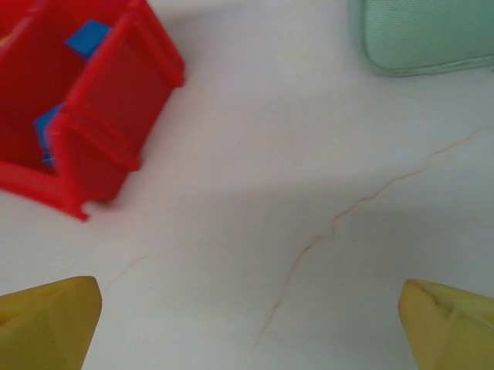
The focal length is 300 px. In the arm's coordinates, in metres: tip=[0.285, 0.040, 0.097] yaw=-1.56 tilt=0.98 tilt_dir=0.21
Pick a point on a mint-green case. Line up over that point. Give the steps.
Mint-green case: pixel (407, 38)
Spot straight below the gripper: (292, 315)
Offset right in the image ≈ 0.084 m
Offset up in the image ≈ 0.147 m
Image right, in the arm's axes = (cos(yaw), sin(yaw)) = (cos(-1.56), sin(-1.56)) = (0.011, -1.000)
Image up, in the arm's axes = (-sin(yaw), cos(yaw)) = (1.000, 0.011)
Move = offset right × image right + offset up × image up = 0.084 × (0.011, -1.000) + 0.147 × (1.000, 0.011) = (0.148, -0.082) m
Target = tip + move = (0.285, 0.040) + (0.148, -0.082) = (0.433, -0.042) m
Distance to move = √(0.148² + (-0.082)²) = 0.169 m
Lined up to begin with (within 0.02 m)? 0.169 ≥ 0.02, so no
